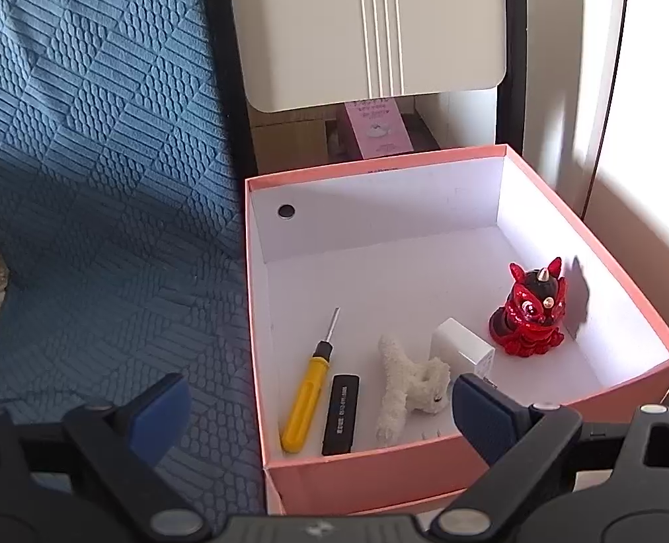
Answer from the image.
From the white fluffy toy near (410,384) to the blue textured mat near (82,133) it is 17 in.
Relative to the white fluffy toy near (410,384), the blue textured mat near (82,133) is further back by 4 in.
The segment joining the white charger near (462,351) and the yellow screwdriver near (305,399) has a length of 6 in.
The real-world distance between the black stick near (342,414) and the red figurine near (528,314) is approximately 7 in.
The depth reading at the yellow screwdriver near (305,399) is 16 in.
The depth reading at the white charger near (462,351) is 16 in.
